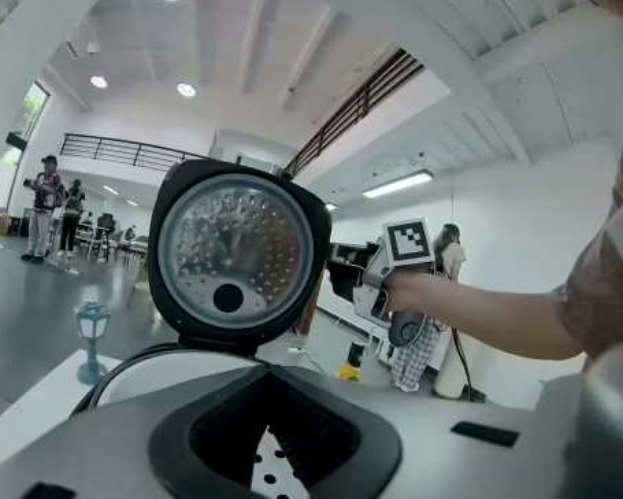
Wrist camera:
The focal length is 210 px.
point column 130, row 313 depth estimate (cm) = 161
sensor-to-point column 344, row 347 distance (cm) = 264
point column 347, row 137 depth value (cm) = 287
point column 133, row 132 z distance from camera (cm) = 458
